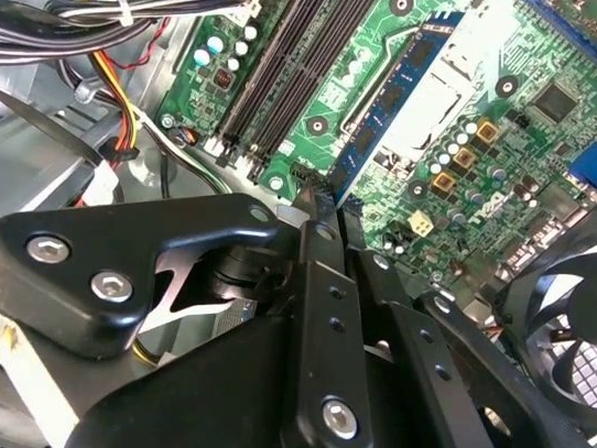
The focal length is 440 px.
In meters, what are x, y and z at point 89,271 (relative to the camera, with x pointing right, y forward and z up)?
(-0.035, 0.072, -0.008)

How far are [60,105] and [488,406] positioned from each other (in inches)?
8.74

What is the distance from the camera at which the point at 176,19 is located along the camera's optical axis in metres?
0.226

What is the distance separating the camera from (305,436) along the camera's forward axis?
5.8 cm

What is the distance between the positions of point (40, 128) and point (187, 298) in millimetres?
117

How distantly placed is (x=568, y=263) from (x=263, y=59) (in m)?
0.189

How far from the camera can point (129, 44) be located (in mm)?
234

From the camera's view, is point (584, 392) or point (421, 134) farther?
point (421, 134)

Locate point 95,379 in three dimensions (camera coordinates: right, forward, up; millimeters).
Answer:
(-32, 66, -24)

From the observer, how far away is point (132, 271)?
0.076 meters

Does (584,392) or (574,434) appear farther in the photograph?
(584,392)

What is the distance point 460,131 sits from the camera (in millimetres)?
250

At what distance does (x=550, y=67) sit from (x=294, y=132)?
5.56 inches

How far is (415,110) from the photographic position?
24.1 centimetres

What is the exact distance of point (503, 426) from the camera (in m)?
0.095

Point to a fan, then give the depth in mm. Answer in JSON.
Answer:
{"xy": [592, 306], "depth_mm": 199}

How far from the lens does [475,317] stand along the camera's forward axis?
28.9cm

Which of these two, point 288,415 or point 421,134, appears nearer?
point 288,415
